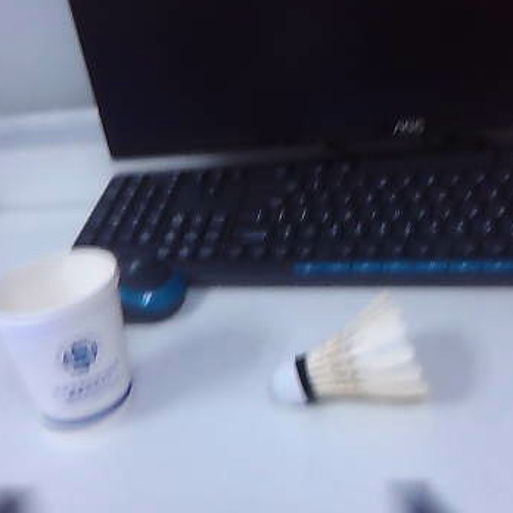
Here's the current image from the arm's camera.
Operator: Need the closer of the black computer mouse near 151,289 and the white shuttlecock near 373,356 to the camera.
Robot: In this photo, of the black computer mouse near 151,289 and the white shuttlecock near 373,356, the one closer to the camera is the white shuttlecock.
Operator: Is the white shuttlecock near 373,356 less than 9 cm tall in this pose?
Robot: yep
